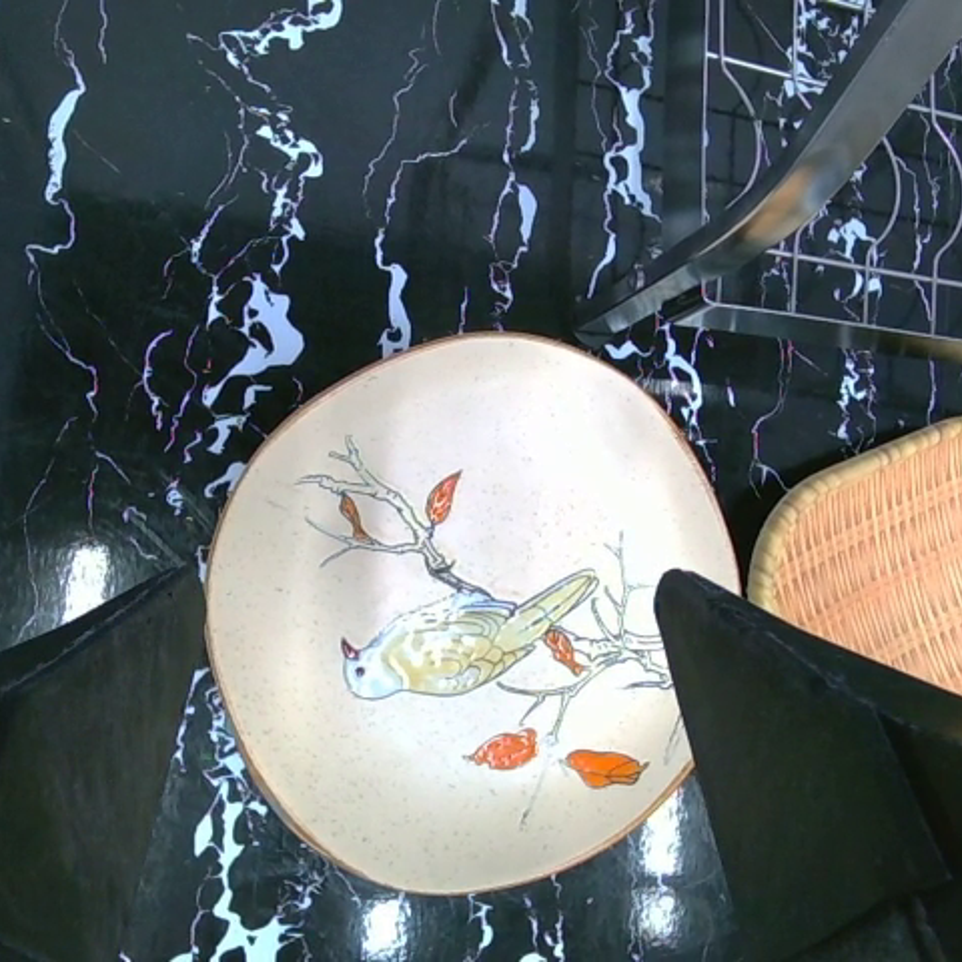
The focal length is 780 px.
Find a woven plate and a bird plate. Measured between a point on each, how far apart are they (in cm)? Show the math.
Woven plate: at (930, 552), depth ≈ 39.6 cm
Bird plate: at (445, 546), depth ≈ 29.5 cm
Gap across the image ≈ 24.8 cm
Depth gap = 39.6 − 29.5 = 10.1 cm
Total distance = √(gap across the image² + depth gap²) = √(24.8² + 10.1²) = 26.8 cm
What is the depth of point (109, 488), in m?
0.31
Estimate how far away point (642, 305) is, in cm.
31.8
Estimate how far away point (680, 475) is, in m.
0.30
